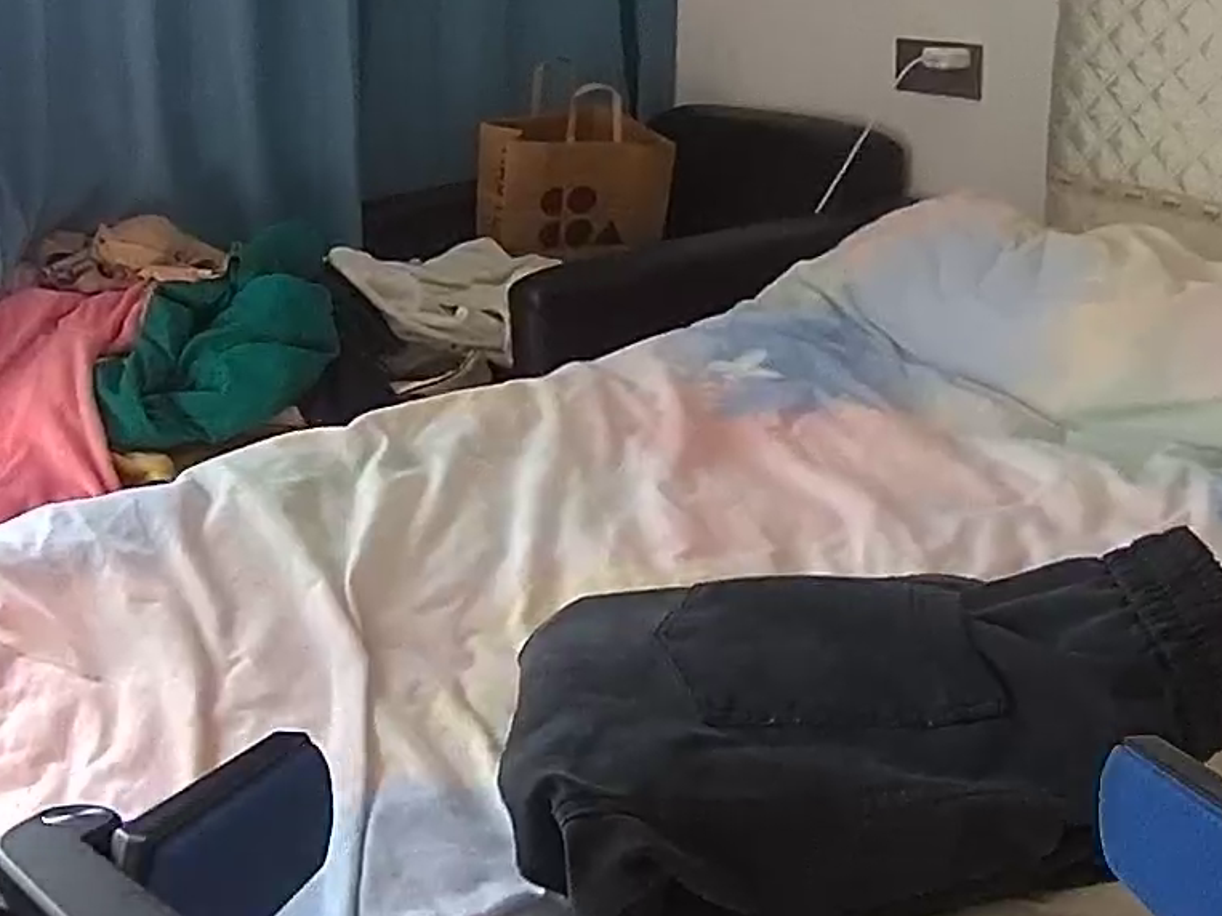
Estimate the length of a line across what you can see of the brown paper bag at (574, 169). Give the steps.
Real size ≈ 32.3 cm
Opposite edges: (478, 169), (671, 169)
Size in the image = 671 - 478 = 193 px
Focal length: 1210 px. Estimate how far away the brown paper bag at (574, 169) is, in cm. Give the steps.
Depth = focal length · real size / size in the image = 1210 · 32.3 / 193 = 202.5 cm
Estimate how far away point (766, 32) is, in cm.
205.0
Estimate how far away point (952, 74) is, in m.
1.763
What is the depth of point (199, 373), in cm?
144.1
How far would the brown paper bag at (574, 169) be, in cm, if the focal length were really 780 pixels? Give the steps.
Depth = focal length · real size / size in the image = 780 · 32.3 / 193 = 130.5 cm
